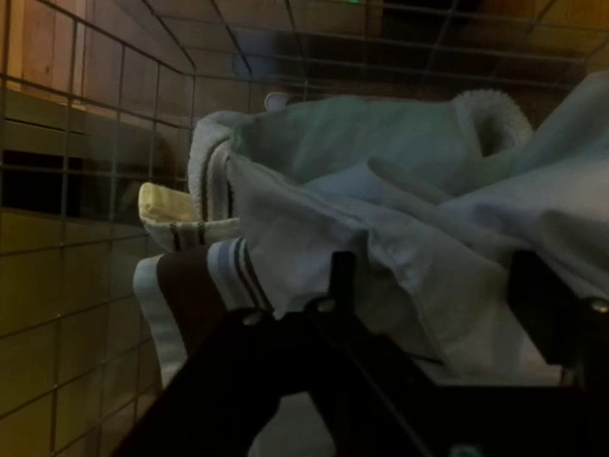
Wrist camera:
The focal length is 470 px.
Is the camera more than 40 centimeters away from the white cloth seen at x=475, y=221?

no

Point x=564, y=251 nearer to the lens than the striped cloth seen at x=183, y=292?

yes

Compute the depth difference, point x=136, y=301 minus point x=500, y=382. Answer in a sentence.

My estimate is 13.2 centimeters.

